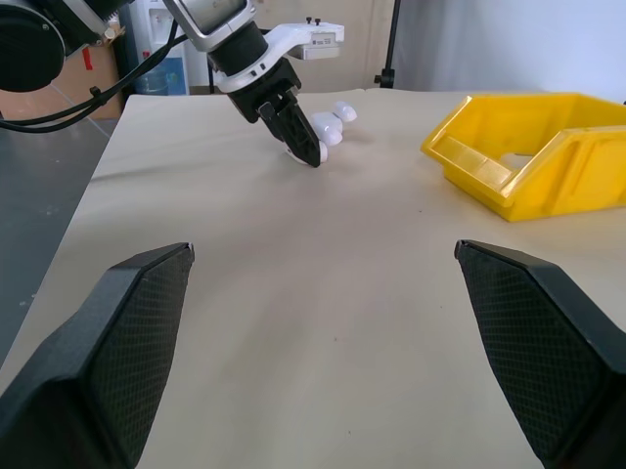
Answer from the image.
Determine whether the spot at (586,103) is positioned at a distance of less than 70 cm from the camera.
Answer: Yes.
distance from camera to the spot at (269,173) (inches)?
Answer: Roughly 14.9 in.
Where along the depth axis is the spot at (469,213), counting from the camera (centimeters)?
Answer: Roughly 31.7 cm.
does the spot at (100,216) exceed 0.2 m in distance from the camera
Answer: Yes.
